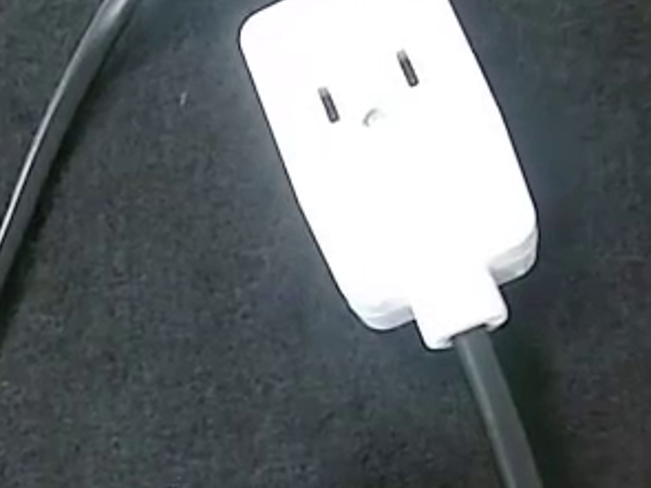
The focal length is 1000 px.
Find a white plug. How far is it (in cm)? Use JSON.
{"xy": [385, 118], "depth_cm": 14.3}
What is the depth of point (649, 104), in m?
0.151
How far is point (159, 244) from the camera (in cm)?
17.0
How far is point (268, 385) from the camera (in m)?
0.159
